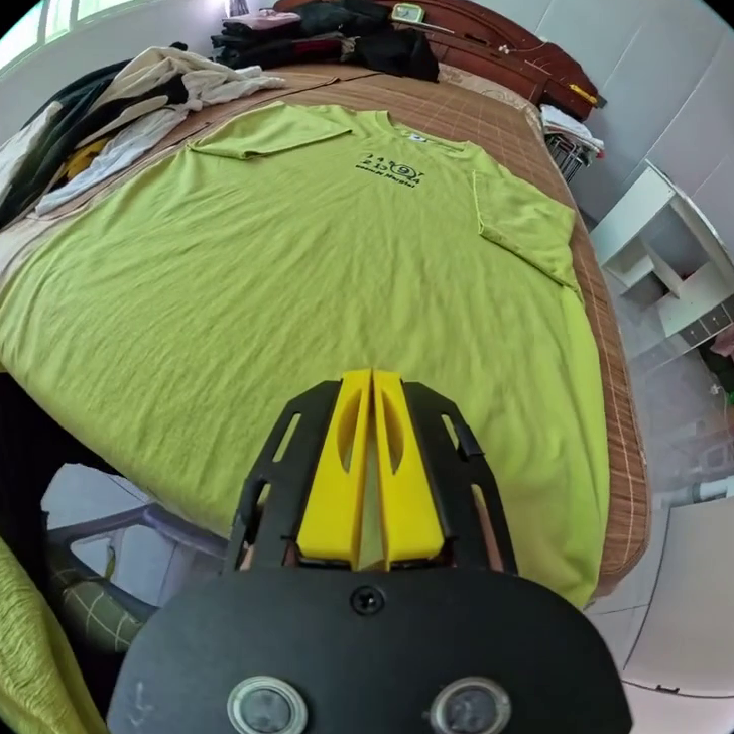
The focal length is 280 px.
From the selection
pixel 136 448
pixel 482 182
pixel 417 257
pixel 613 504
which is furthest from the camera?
pixel 482 182

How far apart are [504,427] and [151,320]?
0.28 m

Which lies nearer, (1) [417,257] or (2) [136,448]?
(2) [136,448]

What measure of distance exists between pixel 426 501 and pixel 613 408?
1.000ft

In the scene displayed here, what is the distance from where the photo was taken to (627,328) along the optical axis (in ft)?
4.16

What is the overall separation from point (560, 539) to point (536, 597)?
167 millimetres

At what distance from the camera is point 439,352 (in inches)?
8.52

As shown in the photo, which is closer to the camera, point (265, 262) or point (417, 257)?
point (265, 262)

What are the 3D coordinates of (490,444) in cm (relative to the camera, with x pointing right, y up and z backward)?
(8.4, -5.1, -17.6)

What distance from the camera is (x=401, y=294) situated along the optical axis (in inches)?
9.64

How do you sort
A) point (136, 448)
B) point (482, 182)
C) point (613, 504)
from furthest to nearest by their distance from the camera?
point (482, 182), point (613, 504), point (136, 448)

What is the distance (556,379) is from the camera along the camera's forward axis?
0.743 feet

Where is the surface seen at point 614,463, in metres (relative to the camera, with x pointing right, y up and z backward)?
(0.235, -0.086, -0.196)

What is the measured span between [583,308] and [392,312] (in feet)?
0.82

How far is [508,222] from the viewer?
35.9 centimetres

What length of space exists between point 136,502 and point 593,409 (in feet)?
3.01

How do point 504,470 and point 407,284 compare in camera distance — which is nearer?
point 504,470

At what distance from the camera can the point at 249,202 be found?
11.14 inches

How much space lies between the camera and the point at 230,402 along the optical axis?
0.16m

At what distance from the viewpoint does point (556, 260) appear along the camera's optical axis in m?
0.32

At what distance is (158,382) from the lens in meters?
0.16

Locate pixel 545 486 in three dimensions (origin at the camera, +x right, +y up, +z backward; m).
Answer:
(0.127, -0.083, -0.165)

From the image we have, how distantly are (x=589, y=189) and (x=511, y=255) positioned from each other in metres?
2.30
